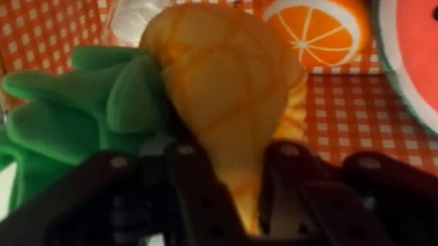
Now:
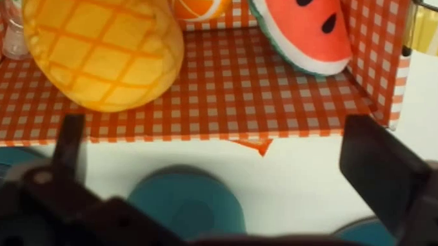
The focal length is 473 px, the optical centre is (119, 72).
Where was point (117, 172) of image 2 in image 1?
hidden
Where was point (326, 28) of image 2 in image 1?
out of view
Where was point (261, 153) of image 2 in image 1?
hidden
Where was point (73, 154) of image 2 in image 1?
on the gripper
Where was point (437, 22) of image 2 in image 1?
out of view
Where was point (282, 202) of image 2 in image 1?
out of view
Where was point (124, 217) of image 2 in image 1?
on the gripper
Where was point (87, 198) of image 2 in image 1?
on the gripper
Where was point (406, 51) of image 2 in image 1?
out of view
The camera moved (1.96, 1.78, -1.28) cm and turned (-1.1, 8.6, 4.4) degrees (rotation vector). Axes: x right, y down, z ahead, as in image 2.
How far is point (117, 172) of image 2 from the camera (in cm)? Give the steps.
Match in image 1: hidden, so can't triangulate
Depth by eye ≈ 43.9 cm
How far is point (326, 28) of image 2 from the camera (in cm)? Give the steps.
Match in image 1: out of view, so can't triangulate
Depth by eye ≈ 25.3 cm
